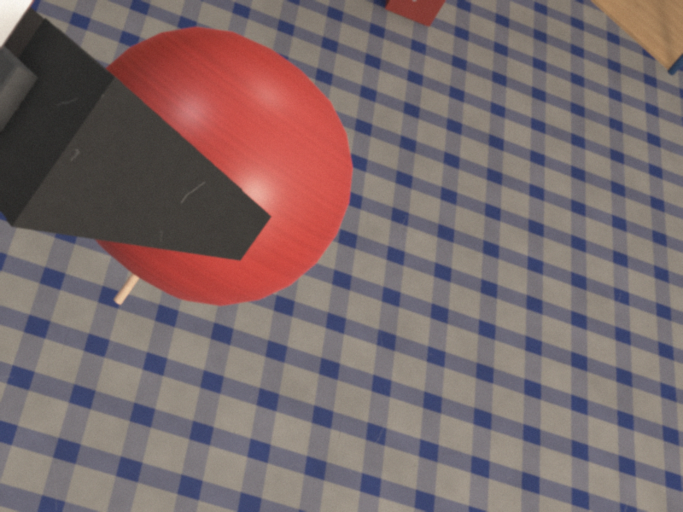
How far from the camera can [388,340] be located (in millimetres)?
1408

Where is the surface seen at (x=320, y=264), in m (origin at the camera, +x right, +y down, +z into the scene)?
(-0.023, 0.009, 1.432)

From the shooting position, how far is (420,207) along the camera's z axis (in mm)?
1541

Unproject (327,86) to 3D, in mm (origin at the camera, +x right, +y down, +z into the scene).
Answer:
(-17, -207, 1597)

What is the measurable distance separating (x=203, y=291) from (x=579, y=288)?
1261mm

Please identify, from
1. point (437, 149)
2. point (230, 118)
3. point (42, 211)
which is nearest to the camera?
point (42, 211)

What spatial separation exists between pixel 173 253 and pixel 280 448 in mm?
962

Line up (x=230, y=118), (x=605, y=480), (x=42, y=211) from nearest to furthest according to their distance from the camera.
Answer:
(x=42, y=211) → (x=230, y=118) → (x=605, y=480)

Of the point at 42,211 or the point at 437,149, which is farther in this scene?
the point at 437,149

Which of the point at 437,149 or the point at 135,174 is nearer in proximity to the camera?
the point at 135,174

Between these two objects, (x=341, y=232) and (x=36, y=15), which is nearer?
(x=36, y=15)

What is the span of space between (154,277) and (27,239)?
99.2cm

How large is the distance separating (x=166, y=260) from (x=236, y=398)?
0.965 meters

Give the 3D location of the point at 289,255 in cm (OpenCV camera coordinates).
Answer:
(-1.4, 0.0, 34.5)

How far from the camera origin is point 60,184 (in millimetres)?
256

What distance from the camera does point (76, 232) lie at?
0.884 feet

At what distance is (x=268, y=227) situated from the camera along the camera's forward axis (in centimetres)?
33.6

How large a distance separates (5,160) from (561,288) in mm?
1335

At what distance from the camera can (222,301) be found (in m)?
0.356

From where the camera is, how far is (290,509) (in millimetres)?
1245

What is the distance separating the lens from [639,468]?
1443 millimetres

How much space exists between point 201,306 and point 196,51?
1.010m

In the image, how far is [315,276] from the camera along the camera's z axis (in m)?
1.420
